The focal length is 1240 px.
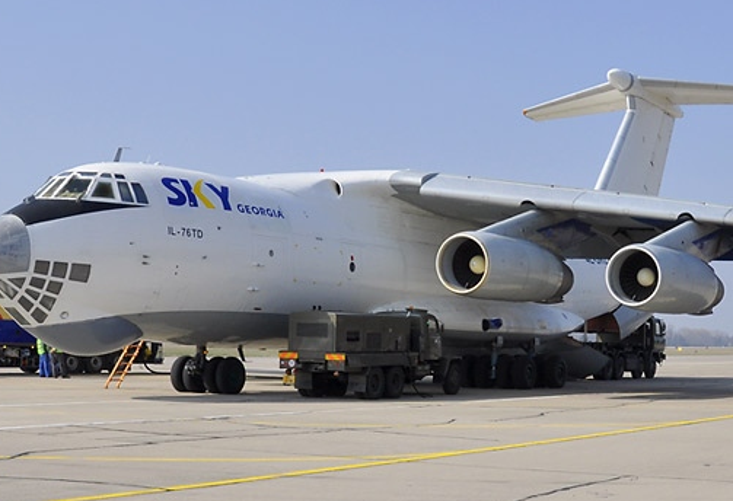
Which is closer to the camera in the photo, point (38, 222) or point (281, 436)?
point (281, 436)

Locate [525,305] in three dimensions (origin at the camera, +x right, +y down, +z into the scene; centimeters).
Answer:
(319, 110, 2487)

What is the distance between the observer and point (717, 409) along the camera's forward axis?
685 inches

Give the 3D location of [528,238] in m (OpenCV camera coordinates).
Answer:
(2.94, -0.22, 22.45)

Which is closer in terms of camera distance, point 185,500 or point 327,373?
point 185,500

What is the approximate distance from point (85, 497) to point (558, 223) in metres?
15.9

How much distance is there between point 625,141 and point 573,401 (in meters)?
8.93

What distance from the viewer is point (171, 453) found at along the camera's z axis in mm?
10783

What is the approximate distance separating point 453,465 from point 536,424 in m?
4.60

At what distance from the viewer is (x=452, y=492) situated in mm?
8241

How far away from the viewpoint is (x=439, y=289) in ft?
79.1

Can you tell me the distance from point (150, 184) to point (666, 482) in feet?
38.9

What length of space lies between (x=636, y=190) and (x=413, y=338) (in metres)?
8.96

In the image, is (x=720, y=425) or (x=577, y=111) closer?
(x=720, y=425)

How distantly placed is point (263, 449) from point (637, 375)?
20530 millimetres

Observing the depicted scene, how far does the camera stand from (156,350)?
1198 inches

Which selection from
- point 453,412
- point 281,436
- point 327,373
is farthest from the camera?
point 327,373

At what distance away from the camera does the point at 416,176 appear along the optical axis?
75.2ft

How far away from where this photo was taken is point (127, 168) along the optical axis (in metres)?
19.2

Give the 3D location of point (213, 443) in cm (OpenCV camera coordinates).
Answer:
(-140, 178, 1177)

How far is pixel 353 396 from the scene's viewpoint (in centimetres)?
2014

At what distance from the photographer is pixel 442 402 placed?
19111mm

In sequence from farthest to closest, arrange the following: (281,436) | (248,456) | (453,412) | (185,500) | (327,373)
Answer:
1. (327,373)
2. (453,412)
3. (281,436)
4. (248,456)
5. (185,500)
